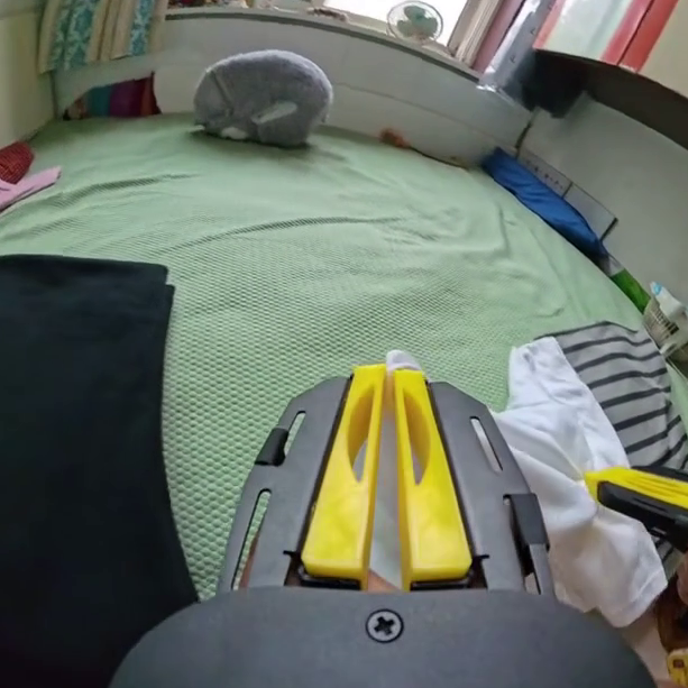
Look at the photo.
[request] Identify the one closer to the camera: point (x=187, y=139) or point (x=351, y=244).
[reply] Point (x=351, y=244)
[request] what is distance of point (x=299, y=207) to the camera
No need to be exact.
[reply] 0.61 m
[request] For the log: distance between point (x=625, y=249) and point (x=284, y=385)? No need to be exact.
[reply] 1.48 m
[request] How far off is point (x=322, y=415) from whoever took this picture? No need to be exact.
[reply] 0.10 m
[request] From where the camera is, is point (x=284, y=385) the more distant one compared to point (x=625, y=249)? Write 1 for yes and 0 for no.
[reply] 0
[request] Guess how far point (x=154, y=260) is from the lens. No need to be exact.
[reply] 0.40 m
